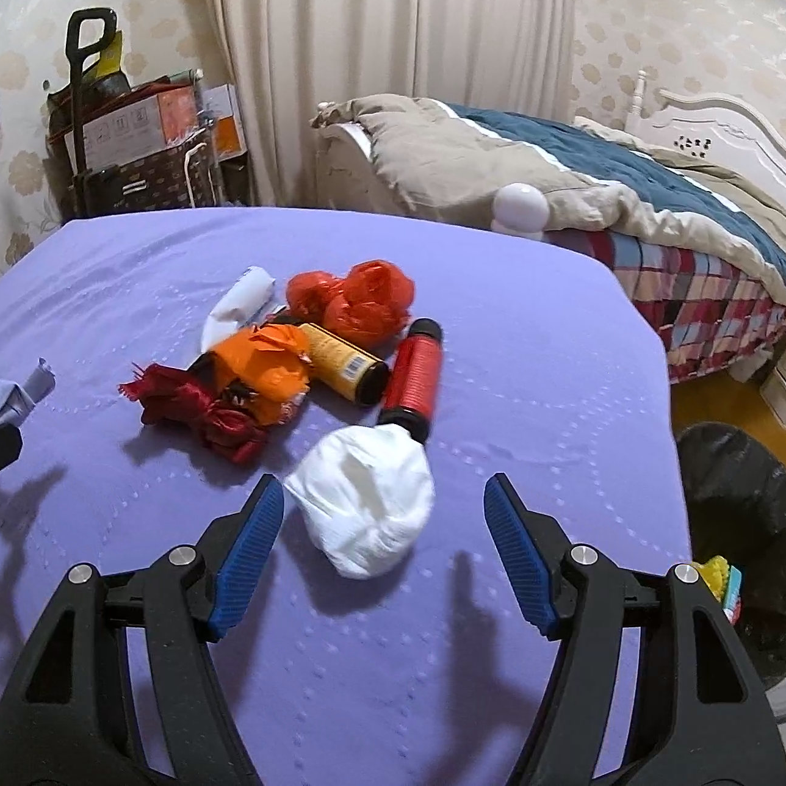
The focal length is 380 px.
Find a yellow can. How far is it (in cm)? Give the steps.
Pixel: (345, 362)
Edge pixels: (327, 385), (350, 343)
Apparent span = sqrt((350 - 327)**2 + (385 - 343)**2) = 48 px
Actual span ~ 2.2 cm
Distance from the camera = focal length * actual span / apparent span = 380 * 2.2 / 48 = 17.4 cm
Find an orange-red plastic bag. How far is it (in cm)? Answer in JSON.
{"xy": [360, 295], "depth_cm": 18.1}
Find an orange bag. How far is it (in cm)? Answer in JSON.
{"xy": [263, 365], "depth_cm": 15.0}
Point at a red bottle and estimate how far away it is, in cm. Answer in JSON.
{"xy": [415, 374], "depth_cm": 16.3}
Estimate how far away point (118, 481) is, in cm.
14.2
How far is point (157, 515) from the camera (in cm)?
13.3
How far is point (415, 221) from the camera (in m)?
0.335
